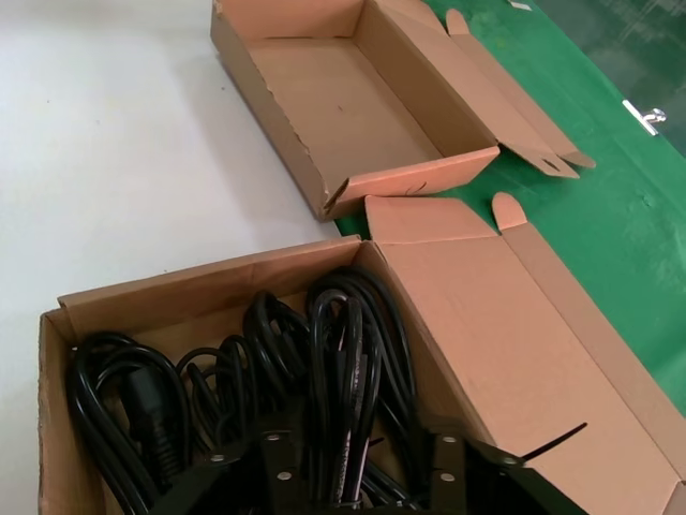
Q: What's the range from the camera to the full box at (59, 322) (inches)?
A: Approximately 7.9 inches
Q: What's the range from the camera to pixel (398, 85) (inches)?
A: Approximately 18.2 inches
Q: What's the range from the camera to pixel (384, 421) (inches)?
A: Approximately 9.9 inches
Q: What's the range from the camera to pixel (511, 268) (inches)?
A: Approximately 14.6 inches
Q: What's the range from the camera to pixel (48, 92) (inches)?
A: Approximately 13.2 inches
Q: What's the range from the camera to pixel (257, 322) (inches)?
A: Approximately 9.5 inches
